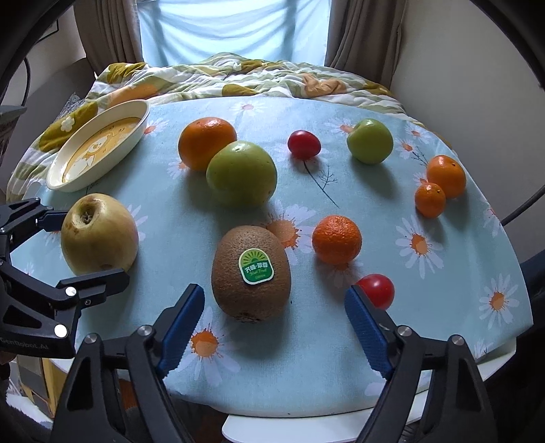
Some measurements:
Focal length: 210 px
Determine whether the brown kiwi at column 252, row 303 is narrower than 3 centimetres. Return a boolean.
false
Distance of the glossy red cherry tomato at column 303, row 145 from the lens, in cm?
about 19.9 centimetres
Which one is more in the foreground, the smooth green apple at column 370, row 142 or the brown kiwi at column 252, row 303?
the brown kiwi
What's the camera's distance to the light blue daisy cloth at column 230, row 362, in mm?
about 116 millimetres
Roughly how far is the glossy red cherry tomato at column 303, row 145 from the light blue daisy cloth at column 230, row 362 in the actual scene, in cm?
about 20.1 centimetres
